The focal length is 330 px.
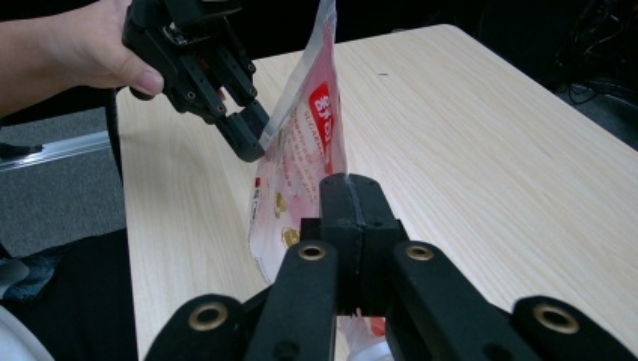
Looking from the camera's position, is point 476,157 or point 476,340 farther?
point 476,157

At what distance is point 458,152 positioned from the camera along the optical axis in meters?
0.402

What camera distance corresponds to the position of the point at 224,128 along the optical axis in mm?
251

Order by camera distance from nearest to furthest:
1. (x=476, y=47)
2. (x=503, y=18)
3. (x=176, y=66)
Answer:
(x=176, y=66) < (x=476, y=47) < (x=503, y=18)

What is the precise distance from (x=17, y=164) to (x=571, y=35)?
2.163 meters

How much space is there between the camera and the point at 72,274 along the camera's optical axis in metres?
0.362

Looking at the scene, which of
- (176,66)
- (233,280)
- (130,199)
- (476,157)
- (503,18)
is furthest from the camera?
(503,18)

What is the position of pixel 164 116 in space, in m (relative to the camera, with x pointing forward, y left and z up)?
(0.427, 0.201, 0.083)

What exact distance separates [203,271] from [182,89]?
0.161m

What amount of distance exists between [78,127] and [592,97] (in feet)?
7.336

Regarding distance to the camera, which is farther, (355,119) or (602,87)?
(602,87)

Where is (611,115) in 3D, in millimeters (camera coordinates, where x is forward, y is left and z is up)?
(1467, -1324, 294)

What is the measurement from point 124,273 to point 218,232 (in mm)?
149

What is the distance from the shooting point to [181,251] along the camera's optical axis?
30.7 centimetres

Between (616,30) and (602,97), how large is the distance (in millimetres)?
291

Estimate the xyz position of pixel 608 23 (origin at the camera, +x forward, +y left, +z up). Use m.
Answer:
(1.477, -1.316, 0.712)

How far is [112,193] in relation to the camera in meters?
1.077

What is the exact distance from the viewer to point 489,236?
329 millimetres

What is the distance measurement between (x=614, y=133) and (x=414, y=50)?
1380 millimetres

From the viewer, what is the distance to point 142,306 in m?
0.275

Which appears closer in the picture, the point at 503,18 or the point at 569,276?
the point at 569,276

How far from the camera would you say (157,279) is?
29.0 cm

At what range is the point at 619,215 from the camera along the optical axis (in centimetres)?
35.2
